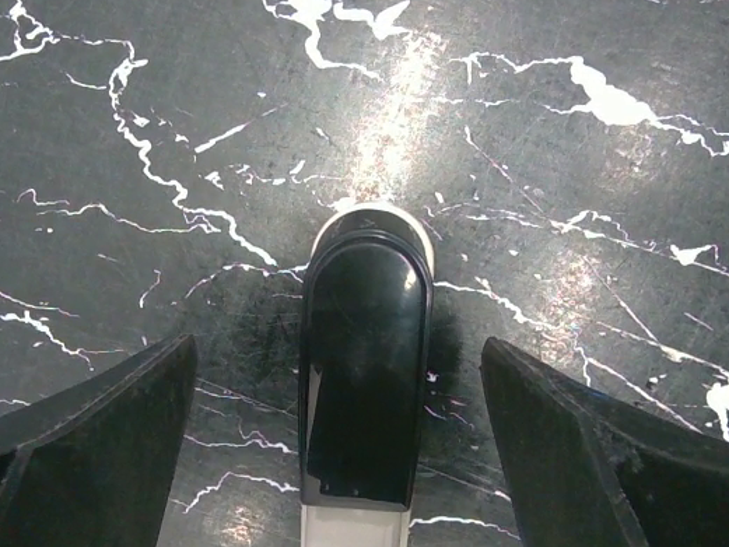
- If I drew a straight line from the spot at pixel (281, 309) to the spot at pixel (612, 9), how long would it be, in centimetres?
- approximately 13.5 centimetres
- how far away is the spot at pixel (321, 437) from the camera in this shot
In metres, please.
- approximately 0.117 metres
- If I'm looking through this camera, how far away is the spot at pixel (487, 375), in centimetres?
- approximately 14.3 centimetres
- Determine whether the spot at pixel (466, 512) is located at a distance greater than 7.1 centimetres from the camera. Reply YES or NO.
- YES
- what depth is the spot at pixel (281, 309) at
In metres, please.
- approximately 0.172 metres
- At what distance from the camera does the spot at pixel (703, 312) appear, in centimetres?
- approximately 17.1 centimetres
